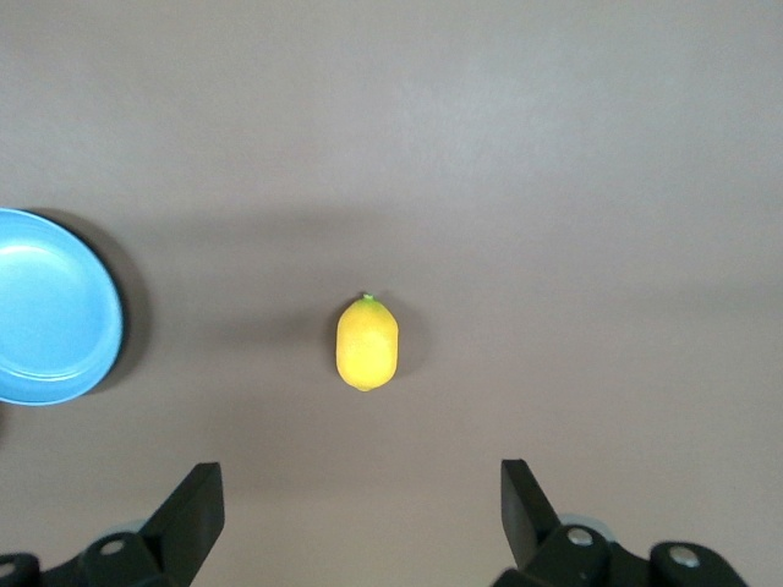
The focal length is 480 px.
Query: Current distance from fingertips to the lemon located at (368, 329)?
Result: approx. 26.8 cm
